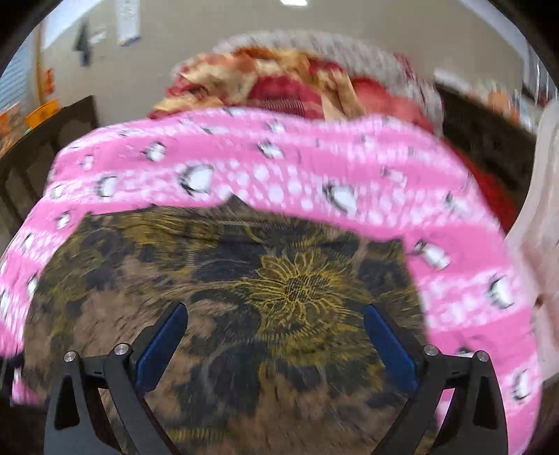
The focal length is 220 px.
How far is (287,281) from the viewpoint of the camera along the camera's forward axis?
0.609ft

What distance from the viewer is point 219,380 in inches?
4.96

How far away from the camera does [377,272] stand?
194 millimetres

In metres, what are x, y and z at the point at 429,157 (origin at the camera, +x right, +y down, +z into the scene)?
(0.299, -0.162, 0.317)

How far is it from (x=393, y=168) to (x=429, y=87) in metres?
0.922

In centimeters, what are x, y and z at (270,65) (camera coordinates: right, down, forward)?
(-2.1, -64.1, 59.5)

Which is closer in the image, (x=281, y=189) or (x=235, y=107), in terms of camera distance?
(x=281, y=189)

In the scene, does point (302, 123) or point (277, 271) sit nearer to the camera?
point (277, 271)

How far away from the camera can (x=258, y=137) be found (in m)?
0.311

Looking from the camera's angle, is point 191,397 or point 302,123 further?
point 302,123

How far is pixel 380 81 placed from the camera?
0.660 m

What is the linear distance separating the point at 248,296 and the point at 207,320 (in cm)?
4.1

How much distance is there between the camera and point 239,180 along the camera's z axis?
10.08 inches

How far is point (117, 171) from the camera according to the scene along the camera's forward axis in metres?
0.284

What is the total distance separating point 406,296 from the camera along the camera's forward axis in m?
0.178

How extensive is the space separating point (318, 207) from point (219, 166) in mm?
141

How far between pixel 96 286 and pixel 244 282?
6.45 inches

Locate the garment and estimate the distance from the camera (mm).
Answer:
(279, 290), 180 mm
